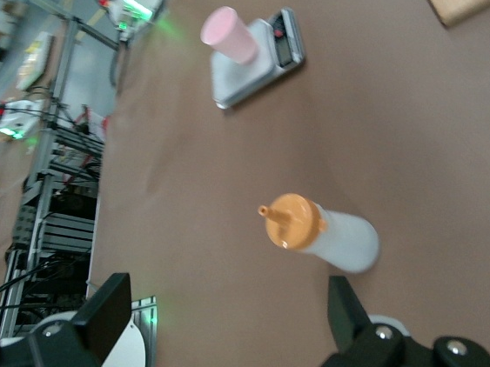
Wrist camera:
the orange cap camera distance:
0.318 meters.
the pink cup width (real):
0.064 meters.
real distance the pink cup at (224, 32) to the orange cap at (296, 223):
0.395 meters.
